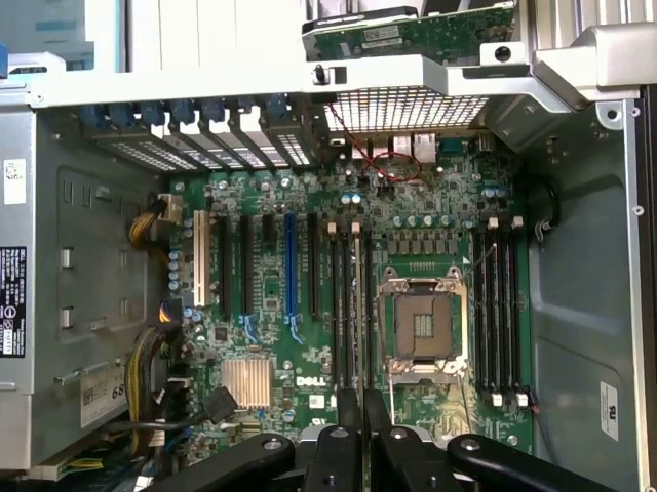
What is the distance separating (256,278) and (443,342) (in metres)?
0.18

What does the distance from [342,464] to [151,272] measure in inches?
12.48

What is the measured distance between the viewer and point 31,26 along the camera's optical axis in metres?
0.38

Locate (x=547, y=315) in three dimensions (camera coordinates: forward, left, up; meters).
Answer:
(0.321, -0.176, -0.052)

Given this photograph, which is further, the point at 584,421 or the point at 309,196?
the point at 309,196

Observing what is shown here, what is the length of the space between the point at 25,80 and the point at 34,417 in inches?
7.78

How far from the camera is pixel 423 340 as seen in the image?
35.4 cm

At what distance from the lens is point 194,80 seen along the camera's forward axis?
0.22m

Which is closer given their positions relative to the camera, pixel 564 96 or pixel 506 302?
pixel 564 96

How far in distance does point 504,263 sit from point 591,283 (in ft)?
0.30

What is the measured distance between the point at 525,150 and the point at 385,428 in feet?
0.86

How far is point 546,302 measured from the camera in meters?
0.33

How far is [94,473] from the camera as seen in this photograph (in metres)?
0.31

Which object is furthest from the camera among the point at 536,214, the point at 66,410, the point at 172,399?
the point at 172,399

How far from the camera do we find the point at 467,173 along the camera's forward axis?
14.07 inches

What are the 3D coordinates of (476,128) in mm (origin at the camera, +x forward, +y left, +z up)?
(328, -122, 100)

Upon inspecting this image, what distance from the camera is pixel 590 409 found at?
258 millimetres

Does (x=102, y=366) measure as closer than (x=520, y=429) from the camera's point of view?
Yes

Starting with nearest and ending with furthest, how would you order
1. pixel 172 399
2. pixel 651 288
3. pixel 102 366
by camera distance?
pixel 651 288
pixel 102 366
pixel 172 399

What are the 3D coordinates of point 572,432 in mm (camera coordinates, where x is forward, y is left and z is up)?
(280, -172, -127)

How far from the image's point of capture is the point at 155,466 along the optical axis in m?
0.33

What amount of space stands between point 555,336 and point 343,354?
6.73 inches

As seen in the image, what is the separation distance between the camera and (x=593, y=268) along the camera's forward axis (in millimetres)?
256
